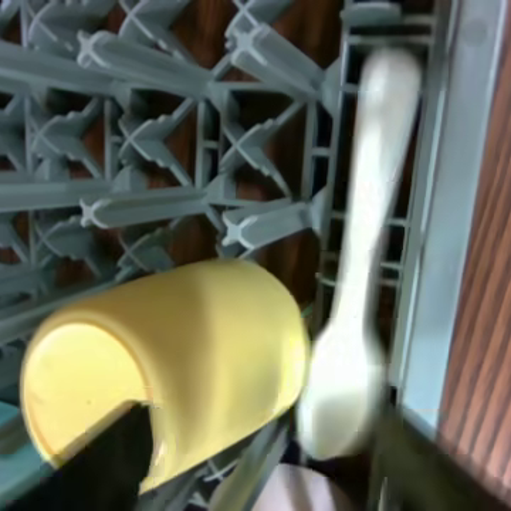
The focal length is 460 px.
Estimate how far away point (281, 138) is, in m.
0.212
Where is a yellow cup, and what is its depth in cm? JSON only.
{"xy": [198, 356], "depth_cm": 13.1}
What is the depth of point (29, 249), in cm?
27.1
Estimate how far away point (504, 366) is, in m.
0.210
